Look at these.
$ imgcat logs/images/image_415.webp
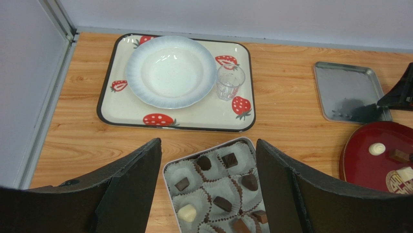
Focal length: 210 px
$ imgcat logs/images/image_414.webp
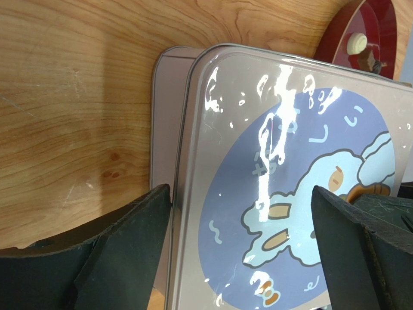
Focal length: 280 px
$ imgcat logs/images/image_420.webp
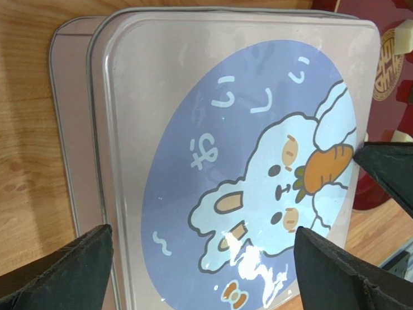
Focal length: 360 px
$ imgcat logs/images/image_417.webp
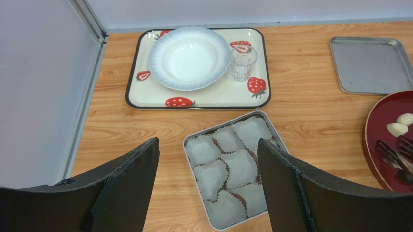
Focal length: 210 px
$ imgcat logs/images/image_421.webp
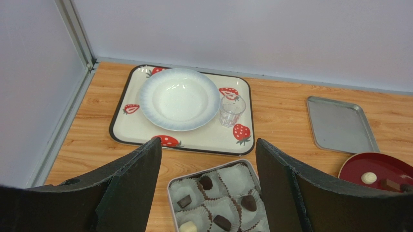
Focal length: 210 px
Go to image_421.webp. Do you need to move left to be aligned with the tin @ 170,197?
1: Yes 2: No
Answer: 1
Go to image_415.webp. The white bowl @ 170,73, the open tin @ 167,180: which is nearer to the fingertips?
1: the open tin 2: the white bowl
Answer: 1
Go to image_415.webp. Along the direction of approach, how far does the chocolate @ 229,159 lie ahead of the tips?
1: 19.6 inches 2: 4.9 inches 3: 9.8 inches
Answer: 2
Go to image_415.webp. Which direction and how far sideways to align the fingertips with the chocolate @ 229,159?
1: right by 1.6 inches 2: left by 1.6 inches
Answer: 1
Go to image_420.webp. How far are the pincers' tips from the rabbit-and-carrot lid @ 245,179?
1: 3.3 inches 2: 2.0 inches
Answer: 2
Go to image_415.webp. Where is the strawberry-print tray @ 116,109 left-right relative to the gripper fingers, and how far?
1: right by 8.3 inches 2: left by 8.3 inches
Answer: 2
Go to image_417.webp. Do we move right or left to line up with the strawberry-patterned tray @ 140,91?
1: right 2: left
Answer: 2
